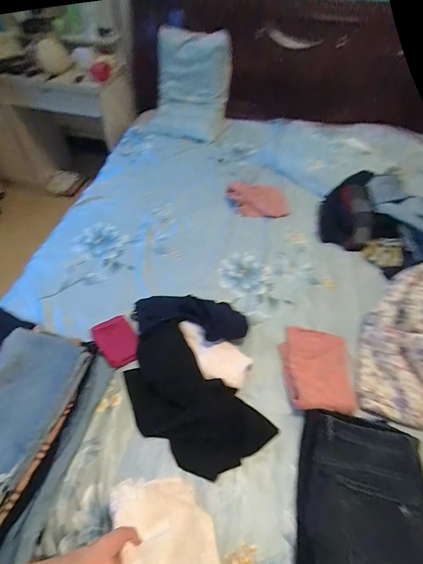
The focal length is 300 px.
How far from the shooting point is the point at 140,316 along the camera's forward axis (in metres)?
0.973

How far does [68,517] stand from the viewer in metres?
0.656

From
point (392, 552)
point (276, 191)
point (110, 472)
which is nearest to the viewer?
point (392, 552)

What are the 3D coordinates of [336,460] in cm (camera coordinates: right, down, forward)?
(27.9, 39.7, 67.6)

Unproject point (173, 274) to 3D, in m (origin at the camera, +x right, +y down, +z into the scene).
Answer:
(-0.138, -0.026, 1.098)

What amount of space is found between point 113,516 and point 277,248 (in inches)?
37.83

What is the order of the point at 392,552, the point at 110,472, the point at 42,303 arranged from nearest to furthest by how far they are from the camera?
the point at 392,552, the point at 110,472, the point at 42,303

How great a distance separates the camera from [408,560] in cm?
57.5

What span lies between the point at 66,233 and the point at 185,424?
2.710 feet

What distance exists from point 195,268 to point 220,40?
1330 mm

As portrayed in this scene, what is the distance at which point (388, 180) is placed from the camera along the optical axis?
131.3cm

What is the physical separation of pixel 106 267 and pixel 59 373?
47.8 centimetres

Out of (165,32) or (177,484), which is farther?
(165,32)

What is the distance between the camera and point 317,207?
133.4cm

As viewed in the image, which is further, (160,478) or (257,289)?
(257,289)

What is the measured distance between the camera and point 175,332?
932 millimetres

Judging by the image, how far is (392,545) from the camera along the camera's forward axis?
0.593m

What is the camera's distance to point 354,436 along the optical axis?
27.60 inches

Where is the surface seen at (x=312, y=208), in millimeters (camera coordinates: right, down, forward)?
(442, -324, 1335)

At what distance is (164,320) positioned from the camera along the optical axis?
0.941m

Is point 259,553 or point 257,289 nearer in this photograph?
point 259,553

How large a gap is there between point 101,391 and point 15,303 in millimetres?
443

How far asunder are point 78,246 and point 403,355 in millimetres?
1146
